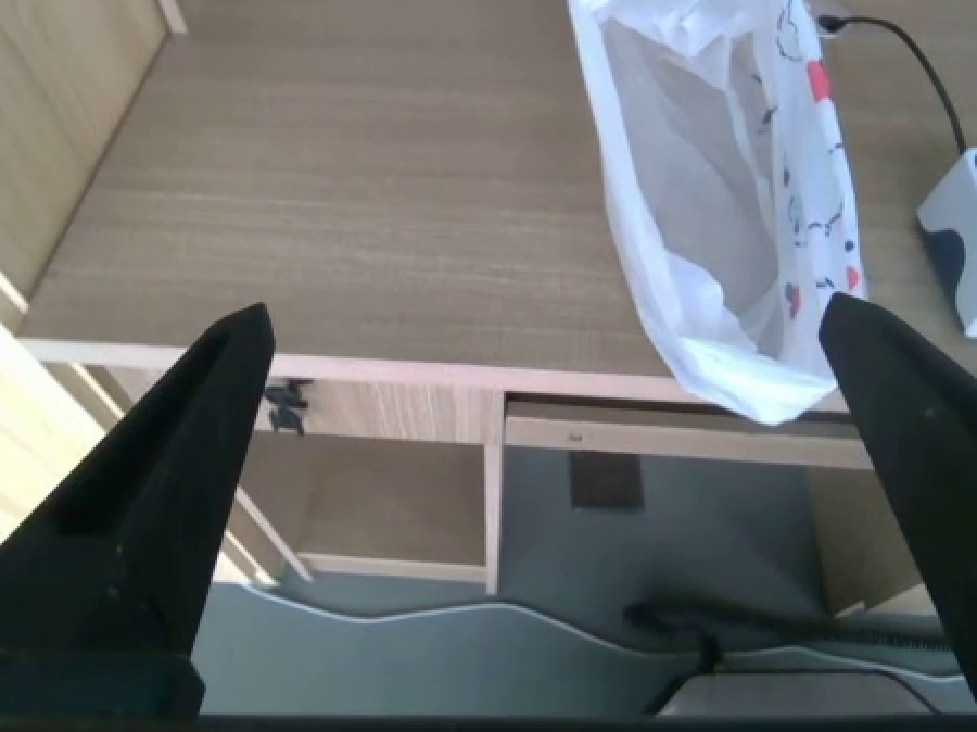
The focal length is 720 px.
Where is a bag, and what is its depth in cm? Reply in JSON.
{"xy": [728, 190], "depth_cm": 51.1}
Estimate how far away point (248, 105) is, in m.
0.580
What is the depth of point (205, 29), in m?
0.635
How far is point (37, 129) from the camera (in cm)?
47.6
